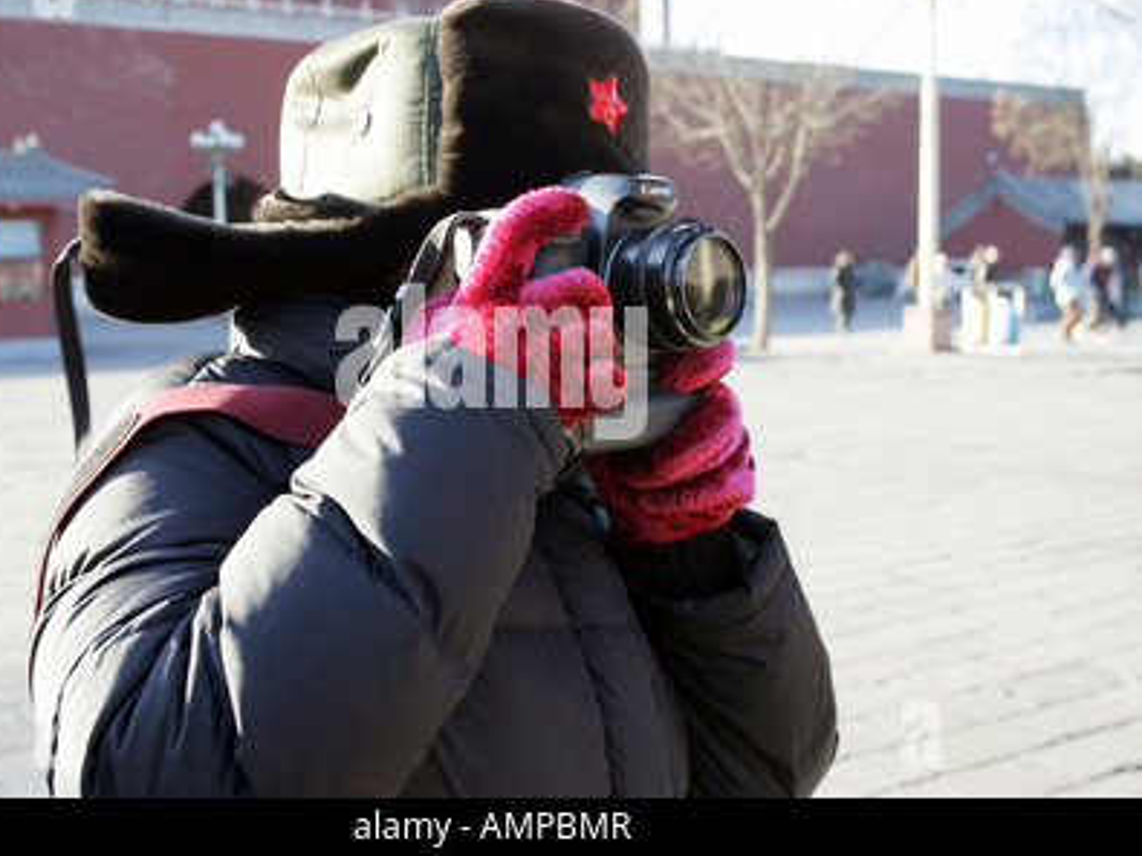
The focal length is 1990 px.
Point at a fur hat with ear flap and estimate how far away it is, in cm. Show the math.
Location: (385, 157)
Endpoints: (91, 296), (634, 41)
Span in the image = √((634 − 91)² + (296 − 41)²) = 600 px
Real span ≈ 35.4 cm
Distance from the camera = focal length × real span ÷ span in the image = 1990 × 35.4 ÷ 600 = 117.4 cm
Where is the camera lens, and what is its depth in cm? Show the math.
Location: (677, 284)
Endpoints: (608, 267), (744, 302)
Span in the image = √((744 − 608)² + (302 − 267)²) = 140 px
Real span ≈ 7.6 cm
Distance from the camera = focal length × real span ÷ span in the image = 1990 × 7.6 ÷ 140 = 108.0 cm
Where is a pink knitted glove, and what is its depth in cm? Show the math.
Location: (536, 307)
Endpoints: (492, 221), (591, 414)
Span in the image = √((591 − 492)² + (414 − 221)²) = 217 px
Real span ≈ 11.2 cm
Distance from the camera = focal length × real span ÷ span in the image = 1990 × 11.2 ÷ 217 = 102.7 cm
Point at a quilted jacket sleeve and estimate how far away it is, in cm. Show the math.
Location: (287, 594)
Endpoints: (44, 733), (559, 438)
Span in the image = √((559 − 44)² + (733 − 438)²) = 594 px
Real span ≈ 29.4 cm
Distance from the camera = focal length × real span ÷ span in the image = 1990 × 29.4 ÷ 594 = 98.5 cm
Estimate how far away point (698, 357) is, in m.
1.126
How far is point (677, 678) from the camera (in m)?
1.165
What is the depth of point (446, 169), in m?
1.154
